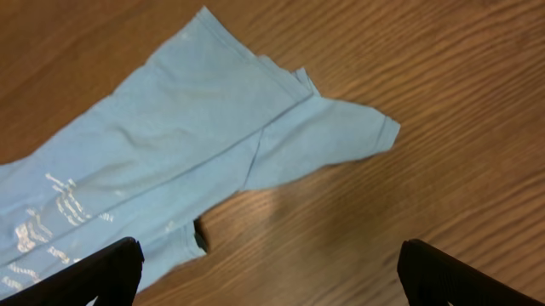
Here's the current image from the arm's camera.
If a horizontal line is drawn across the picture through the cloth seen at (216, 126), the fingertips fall below it.
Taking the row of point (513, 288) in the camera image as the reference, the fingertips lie above it.
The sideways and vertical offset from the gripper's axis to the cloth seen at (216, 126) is 2.3 inches left and 1.1 inches down.
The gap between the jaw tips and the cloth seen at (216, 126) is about 8.6 inches.
